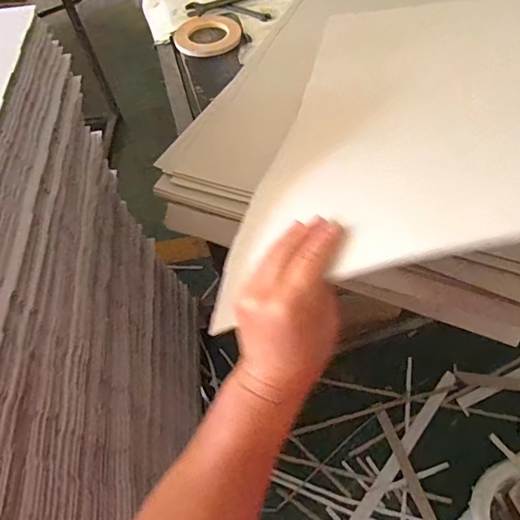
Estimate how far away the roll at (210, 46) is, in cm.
86.6
